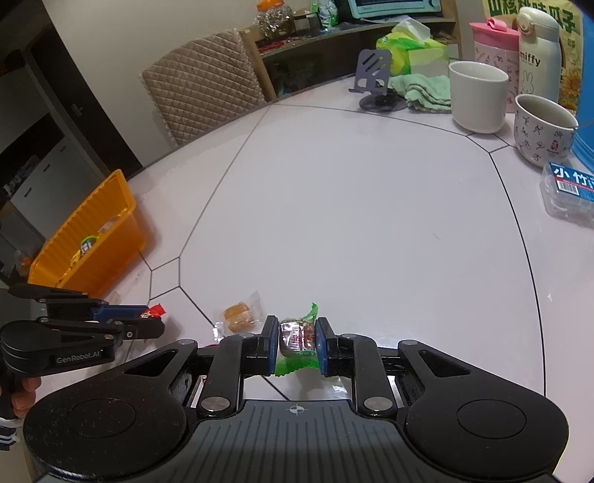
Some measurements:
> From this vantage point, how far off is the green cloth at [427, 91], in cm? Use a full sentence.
The camera is separated from the green cloth at [427, 91] by 33 cm.
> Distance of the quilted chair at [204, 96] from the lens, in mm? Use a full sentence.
Along the camera's viewing axis, the quilted chair at [204, 96] is 941 mm out.
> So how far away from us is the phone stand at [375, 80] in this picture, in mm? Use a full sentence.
Measured from the camera, the phone stand at [375, 80] is 350 mm away.
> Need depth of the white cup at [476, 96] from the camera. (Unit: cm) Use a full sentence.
The depth of the white cup at [476, 96] is 24 cm.
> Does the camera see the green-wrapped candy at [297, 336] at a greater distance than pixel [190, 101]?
Nope.
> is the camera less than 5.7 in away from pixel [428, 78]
Nope.
